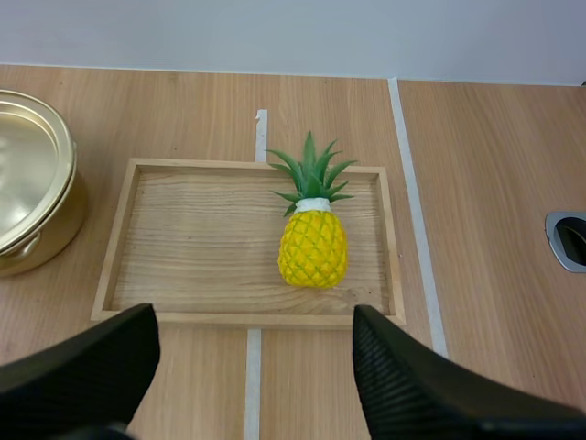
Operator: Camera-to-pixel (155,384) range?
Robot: 0.292 m.
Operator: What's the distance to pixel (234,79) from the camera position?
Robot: 0.441 m.
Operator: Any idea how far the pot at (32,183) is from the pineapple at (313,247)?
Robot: 0.234 m.
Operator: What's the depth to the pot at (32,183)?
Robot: 0.287 m.
